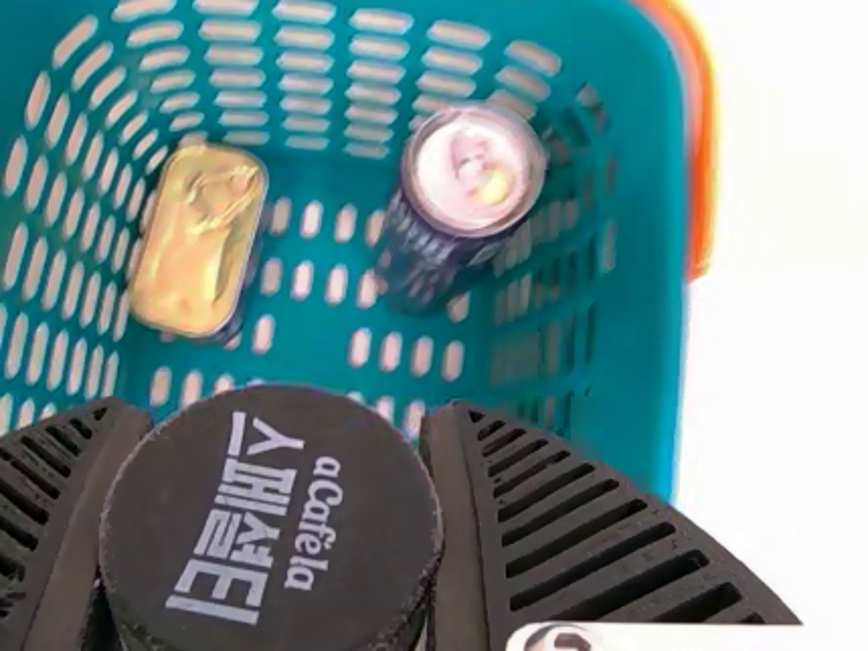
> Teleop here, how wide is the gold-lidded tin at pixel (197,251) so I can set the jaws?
5.6 centimetres.
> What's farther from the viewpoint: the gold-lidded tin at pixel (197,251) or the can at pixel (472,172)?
The gold-lidded tin.
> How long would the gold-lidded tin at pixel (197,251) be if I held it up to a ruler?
10.4 centimetres.
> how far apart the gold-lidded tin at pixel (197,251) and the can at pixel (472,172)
16.1 centimetres.
